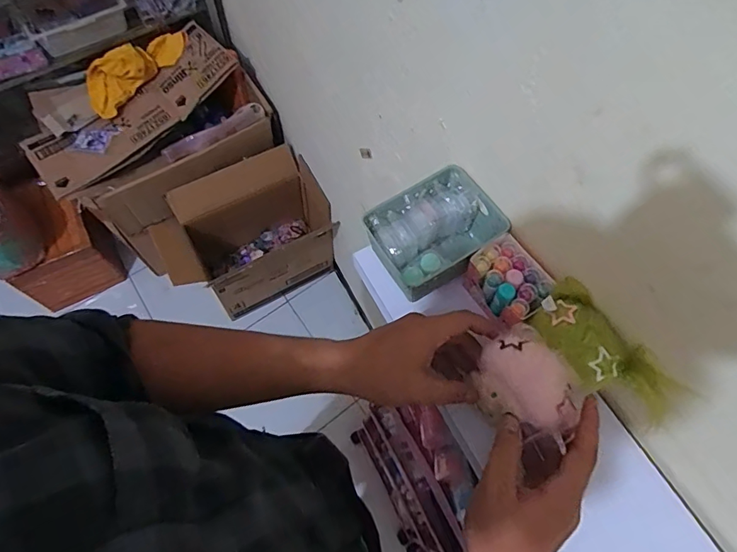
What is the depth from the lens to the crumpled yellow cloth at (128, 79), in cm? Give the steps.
Edge pixels: (94, 111), (183, 31)
Actual span parallel to the image plane: about 34.9 cm
Span in the image = sqrt((183 - 94)^2 + (111 - 31)^2) = 120 px
Focal length: about 470 px
Distance from the camera = focal length * actual span / span in the image = 470 * 34.9 / 120 = 136.7 cm
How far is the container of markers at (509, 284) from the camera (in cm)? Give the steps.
Edge pixels: (477, 251), (534, 311)
Actual span parallel to the image plane: about 9.2 cm
Span in the image = sqrt((534 - 477)^2 + (311 - 251)^2) = 83 px
Distance from the camera = focal length * actual span / span in the image = 470 * 9.2 / 83 = 52.1 cm
